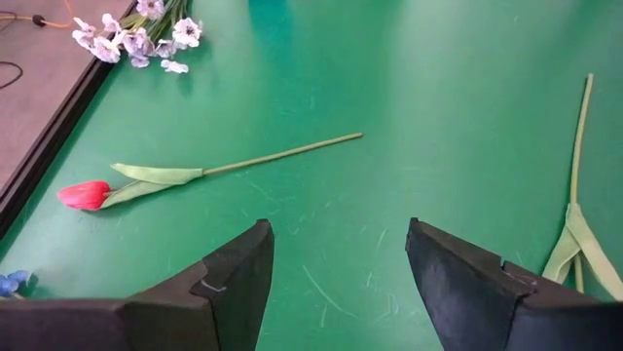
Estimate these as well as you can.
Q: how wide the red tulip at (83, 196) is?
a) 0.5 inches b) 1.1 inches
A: b
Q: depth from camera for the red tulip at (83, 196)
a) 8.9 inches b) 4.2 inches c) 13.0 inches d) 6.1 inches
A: c
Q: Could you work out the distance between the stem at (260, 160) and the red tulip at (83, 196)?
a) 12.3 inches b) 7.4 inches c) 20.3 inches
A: b
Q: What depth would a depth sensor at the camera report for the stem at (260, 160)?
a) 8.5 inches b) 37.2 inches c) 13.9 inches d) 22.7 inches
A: c
